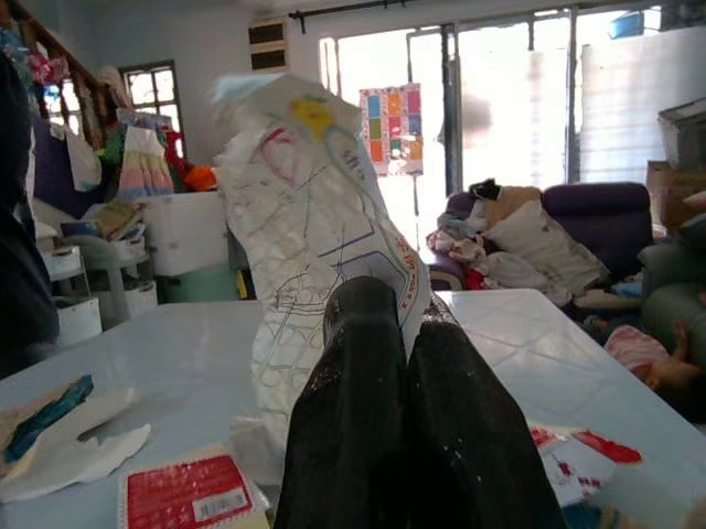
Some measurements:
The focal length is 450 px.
(1) depth check: the crumpled white printed wrapper at (309, 231) vs the spot at (158, 401), which is farther
Solution: The spot at (158, 401).
(2) depth check: the spot at (161, 475) vs the spot at (288, 262), which is farther
Solution: The spot at (161, 475).
(3) depth check: the spot at (410, 341) vs the spot at (551, 403), which is farther
Solution: The spot at (551, 403).
(4) depth check: the spot at (416, 359) vs the spot at (284, 364), which is farther
Solution: The spot at (284, 364).
